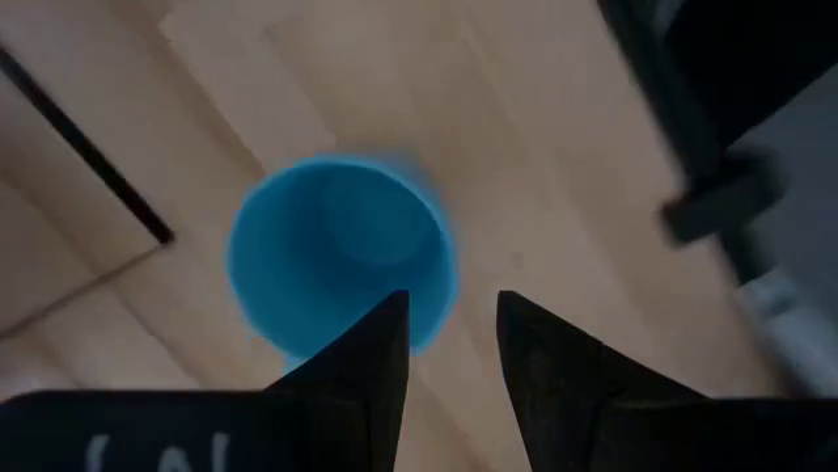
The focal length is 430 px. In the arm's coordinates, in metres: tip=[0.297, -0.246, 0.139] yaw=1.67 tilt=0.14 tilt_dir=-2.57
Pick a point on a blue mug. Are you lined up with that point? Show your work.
Blue mug: at (342, 240)
Going straight down, the gripper lands at: (456, 218)
Error right in the picture ~ -0.068 m
Error up in the picture ~ -0.013 m
Picture right, in the arm's axes = (cos(yaw), sin(yaw)) = (cos(1.67), sin(1.67)) = (-0.099, 0.995)
Picture up, in the arm's axes = (-sin(yaw), cos(yaw)) = (-0.995, -0.099)
Move = error right * picture right + error up * picture up = -0.068 * (-0.099, 0.995) + (-0.013) * (-0.995, -0.099) = (0.020, -0.066) m
Goal = tip + move = (0.297, -0.246) + (0.020, -0.066) = (0.317, -0.312) m
Length of the move = sqrt(0.020**2 + (-0.066)**2) = 0.069 m
Lined up (within 0.02 m)? 0.069 >= 0.02, so no
